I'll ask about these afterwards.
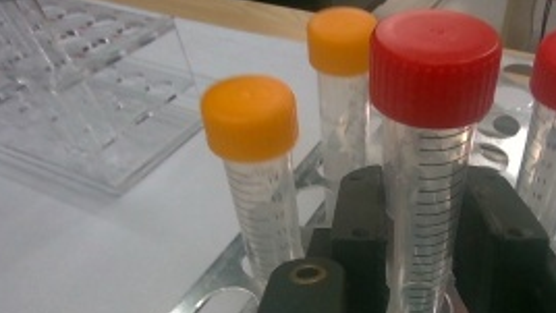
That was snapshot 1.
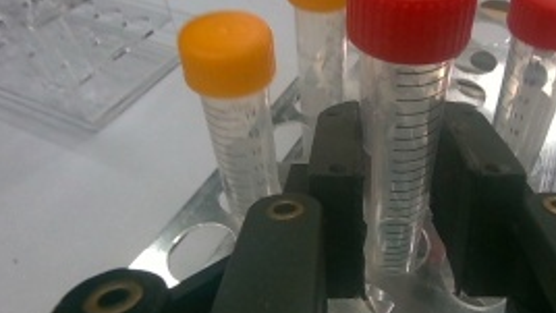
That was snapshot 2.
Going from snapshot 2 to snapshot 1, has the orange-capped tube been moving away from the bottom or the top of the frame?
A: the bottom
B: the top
B: the top
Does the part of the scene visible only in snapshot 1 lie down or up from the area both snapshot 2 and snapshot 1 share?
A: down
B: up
B: up
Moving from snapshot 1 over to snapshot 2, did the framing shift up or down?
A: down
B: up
A: down
